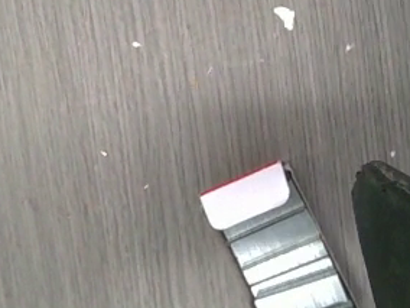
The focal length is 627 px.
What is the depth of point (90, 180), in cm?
27.5
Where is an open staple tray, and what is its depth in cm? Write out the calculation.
Location: (283, 262)
Edges: (246, 280), (324, 243)
Size in the image = √((324 − 246)² + (280 − 243)²) = 86 px
Real size ≈ 3.5 cm
Distance = focal length × real size / size in the image = 627 × 3.5 / 86 = 25.5 cm
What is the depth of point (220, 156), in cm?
26.0
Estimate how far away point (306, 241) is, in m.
0.244
